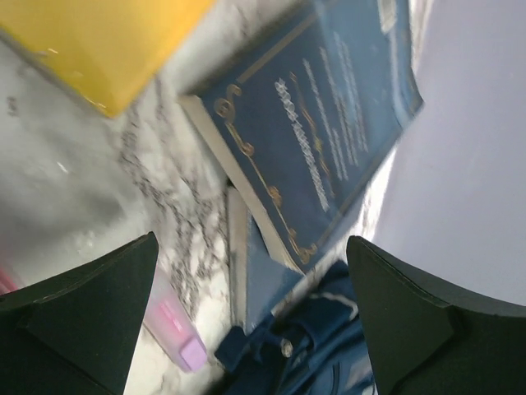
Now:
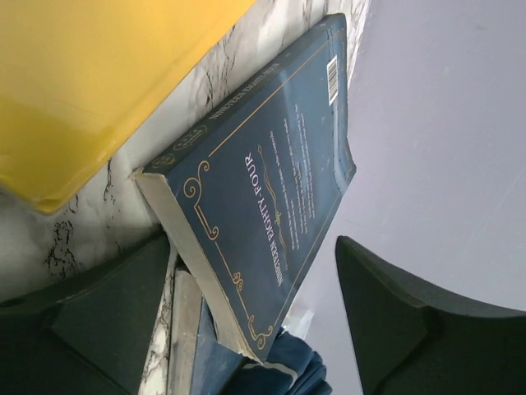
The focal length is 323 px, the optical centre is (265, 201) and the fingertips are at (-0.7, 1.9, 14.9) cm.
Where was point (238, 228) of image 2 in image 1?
[272, 148]
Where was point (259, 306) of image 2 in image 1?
[301, 224]
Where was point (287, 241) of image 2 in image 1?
[331, 169]
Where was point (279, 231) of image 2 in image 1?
[320, 158]
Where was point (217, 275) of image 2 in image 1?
[253, 186]
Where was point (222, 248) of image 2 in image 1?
[256, 164]
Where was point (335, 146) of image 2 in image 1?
[394, 77]
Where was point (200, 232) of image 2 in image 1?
[234, 146]
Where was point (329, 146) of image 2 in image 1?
[385, 78]
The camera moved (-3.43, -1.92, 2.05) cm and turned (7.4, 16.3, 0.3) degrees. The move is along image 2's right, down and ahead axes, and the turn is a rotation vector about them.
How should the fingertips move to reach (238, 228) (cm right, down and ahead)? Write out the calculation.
Match in image 1: (272, 148)
Lens distortion: small
With the camera's turn undone = (272, 148) rotated by (-7.4, -16.3, -0.3) degrees = (178, 190)
Parallax in x = 178 - 238 = -60 px
Pixels from centre = 178 - 265 = -87 px
Depth = (focal length * move right - pixels from centre * move ahead) / parallax = (323 * (-3.43) - (-87) * 2.05) / (-60) = (-1107.89 - (-178.35)) / (-60) = -929.54 / (-60) = 15.5 cm
Right of the camera = (x - centre x) * depth / focal length = (238 - 265) * 15.5 / 323 = -1.3 cm
Down from the camera = (y - centre y) * depth / focal length = (228 - 201) * 15.5 / 323 = 1.3 cm
From the fingertips = (right, down, depth) - fingertips = (-1.3, 1.3, 15.5) - (-0.7, 1.9, 14.9) = (-0.6, -0.6, 0.6) cm
Between the fingers? maybe
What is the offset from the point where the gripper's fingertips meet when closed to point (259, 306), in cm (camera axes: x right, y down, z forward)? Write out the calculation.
Match in image 1: (301, 224)
Lens distortion: small
With the camera's turn undone = (301, 224) rotated by (-7.4, -16.3, -0.3) degrees = (208, 267)
Parallax in x = 208 - 259 = -51 px
Pixels from centre = 208 - 265 = -57 px
Depth = (focal length * move right - pixels from centre * move ahead) / parallax = (323 * (-3.43) - (-57) * 2.05) / (-51) = (-1107.89 - (-116.85)) / (-51) = -991.04 / (-51) = 19.4 cm
Right of the camera = (x - centre x) * depth / focal length = (259 - 265) * 19.4 / 323 = -0.4 cm
Down from the camera = (y - centre y) * depth / focal length = (306 - 201) * 19.4 / 323 = 6.3 cm
From the fingertips = (right, down, depth) - fingertips = (-0.4, 6.3, 19.4) - (-0.7, 1.9, 14.9) = (0.3, 4.4, 4.5) cm
Between the fingers? no
